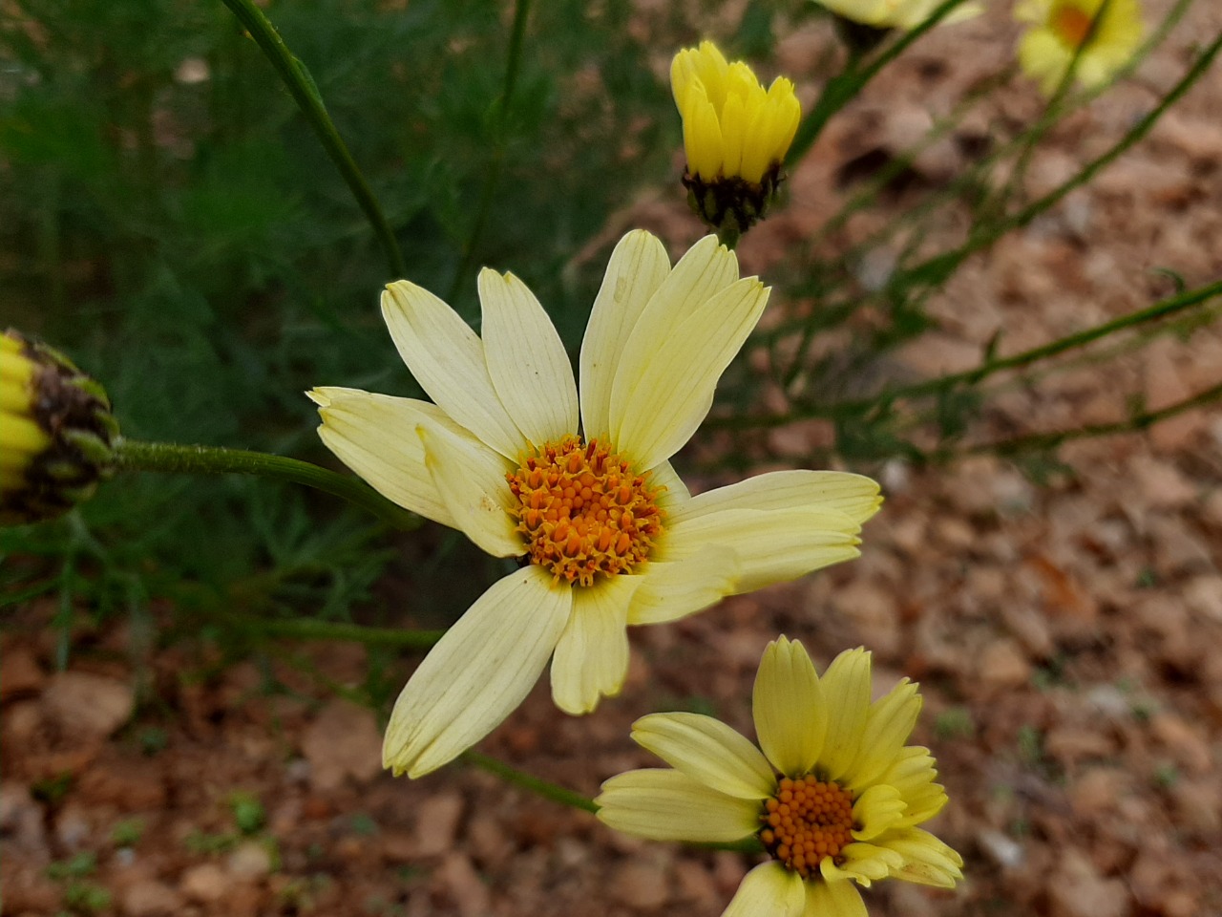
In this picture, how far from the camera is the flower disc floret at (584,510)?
Around 12.2 cm
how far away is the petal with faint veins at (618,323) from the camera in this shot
Around 12.4 cm
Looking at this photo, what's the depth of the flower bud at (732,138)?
Around 13.1 cm
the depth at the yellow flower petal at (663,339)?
Around 12.1 cm
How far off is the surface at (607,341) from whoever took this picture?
Around 12.5 cm
